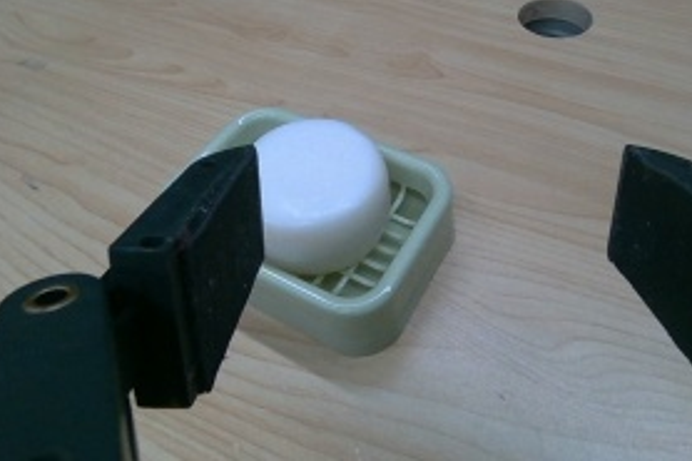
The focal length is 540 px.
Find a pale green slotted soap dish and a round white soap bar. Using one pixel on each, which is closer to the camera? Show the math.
Pale green slotted soap dish: pixel (347, 305), depth ≈ 20.1 cm
Round white soap bar: pixel (322, 168), depth ≈ 22.2 cm
Depths: 20.1 < 22.2
Closer to the camera: pale green slotted soap dish
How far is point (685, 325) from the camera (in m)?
0.082
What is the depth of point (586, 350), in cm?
21.7
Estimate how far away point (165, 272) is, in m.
0.067
